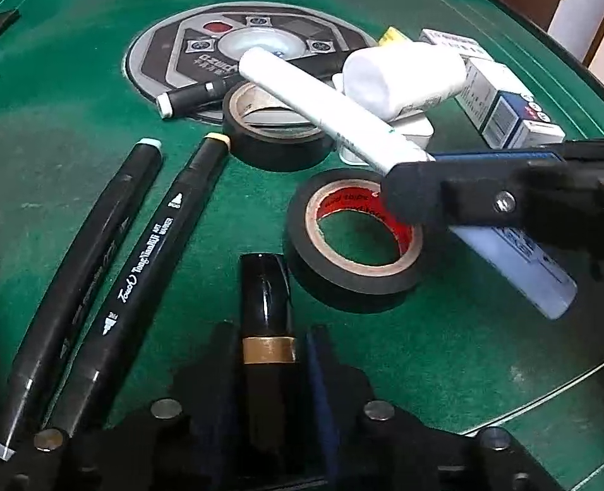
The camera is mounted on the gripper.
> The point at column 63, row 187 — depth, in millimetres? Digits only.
157
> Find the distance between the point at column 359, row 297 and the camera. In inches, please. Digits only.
5.3
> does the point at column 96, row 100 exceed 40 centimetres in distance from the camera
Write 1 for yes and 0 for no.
0
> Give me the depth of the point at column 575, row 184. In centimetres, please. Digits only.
6.5
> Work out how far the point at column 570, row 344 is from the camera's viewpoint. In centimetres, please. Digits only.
14.7
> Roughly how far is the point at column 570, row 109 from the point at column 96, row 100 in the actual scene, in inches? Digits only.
15.6
